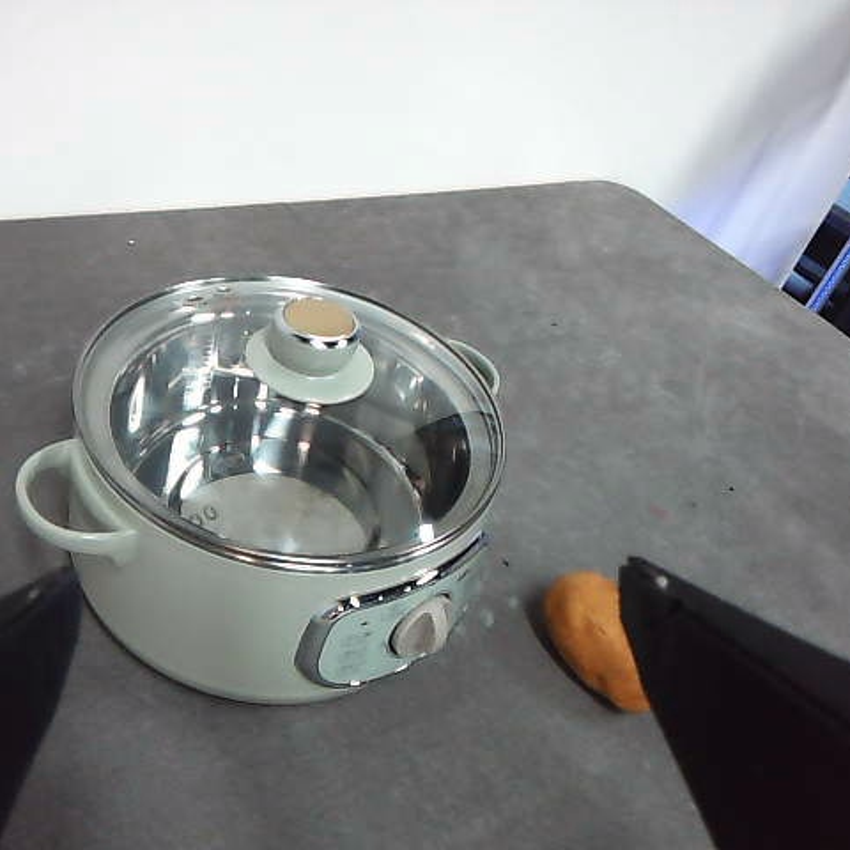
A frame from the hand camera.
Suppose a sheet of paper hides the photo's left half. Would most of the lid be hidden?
yes

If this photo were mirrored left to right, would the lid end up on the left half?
no

